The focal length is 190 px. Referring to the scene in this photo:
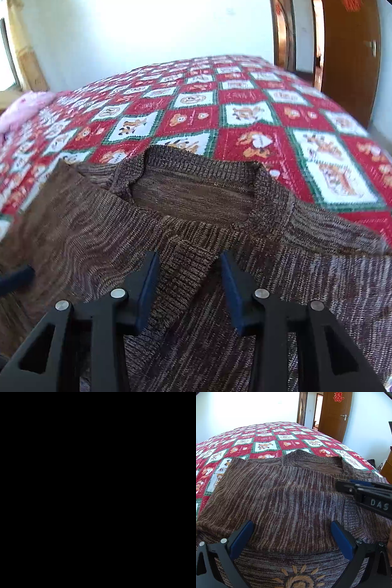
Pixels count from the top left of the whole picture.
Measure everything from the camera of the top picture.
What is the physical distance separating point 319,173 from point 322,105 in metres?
0.25

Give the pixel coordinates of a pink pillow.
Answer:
(20,113)

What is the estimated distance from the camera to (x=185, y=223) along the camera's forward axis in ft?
0.46

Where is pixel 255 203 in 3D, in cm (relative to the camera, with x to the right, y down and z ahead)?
(4.5, 0.5, 14.1)

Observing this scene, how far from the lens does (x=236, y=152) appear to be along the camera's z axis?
204 millimetres

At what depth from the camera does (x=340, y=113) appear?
27.4cm

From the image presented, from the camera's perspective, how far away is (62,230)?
15.1 cm

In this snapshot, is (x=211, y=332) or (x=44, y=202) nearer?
(x=211, y=332)

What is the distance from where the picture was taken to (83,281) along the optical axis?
0.376 feet

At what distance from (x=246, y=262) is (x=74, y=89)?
8.028 ft

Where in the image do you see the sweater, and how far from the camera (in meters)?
(186,266), 0.113 meters

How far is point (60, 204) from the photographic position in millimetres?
175

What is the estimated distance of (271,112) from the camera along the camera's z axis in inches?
10.69

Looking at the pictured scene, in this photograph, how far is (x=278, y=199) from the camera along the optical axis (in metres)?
0.13

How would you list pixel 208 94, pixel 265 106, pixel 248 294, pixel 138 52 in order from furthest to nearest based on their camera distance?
pixel 138 52, pixel 208 94, pixel 265 106, pixel 248 294

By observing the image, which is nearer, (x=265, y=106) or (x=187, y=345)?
(x=187, y=345)

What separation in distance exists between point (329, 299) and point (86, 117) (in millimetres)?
525

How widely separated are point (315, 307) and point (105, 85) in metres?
1.01

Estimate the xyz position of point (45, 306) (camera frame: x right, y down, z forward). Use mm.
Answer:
(-124, 89, 102)
